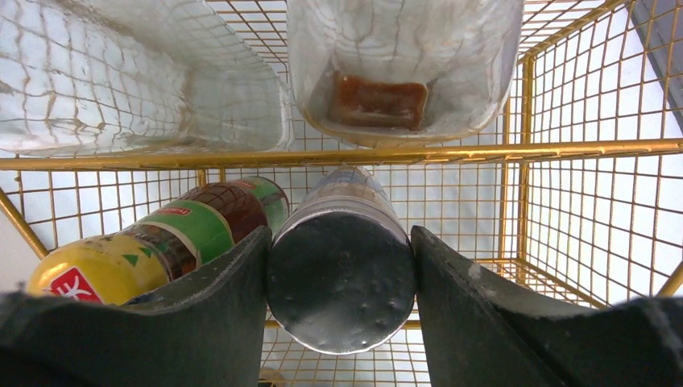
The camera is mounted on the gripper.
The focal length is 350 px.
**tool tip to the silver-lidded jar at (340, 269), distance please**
44 millimeters.

